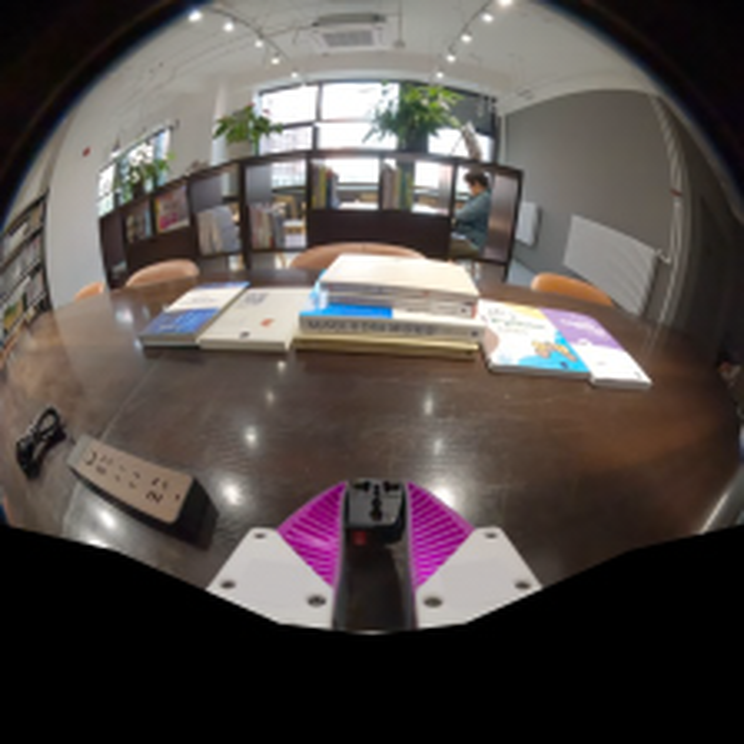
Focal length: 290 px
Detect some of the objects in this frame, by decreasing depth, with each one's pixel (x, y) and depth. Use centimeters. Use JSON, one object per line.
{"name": "white radiator", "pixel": [529, 214], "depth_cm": 384.7}
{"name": "dark wooden bookshelf", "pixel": [423, 230], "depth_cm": 139.7}
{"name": "orange chair", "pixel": [174, 270], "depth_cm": 80.5}
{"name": "orange chair", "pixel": [543, 283], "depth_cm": 80.1}
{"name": "orange chair", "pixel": [323, 257], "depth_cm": 79.3}
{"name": "book", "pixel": [516, 337], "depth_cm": 46.5}
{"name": "book", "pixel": [264, 320], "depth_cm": 45.9}
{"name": "book", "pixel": [190, 317], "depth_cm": 45.0}
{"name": "book", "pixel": [363, 277], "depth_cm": 42.9}
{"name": "book", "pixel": [323, 343], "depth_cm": 41.2}
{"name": "book", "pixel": [609, 367], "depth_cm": 40.2}
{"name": "book", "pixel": [320, 317], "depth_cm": 39.9}

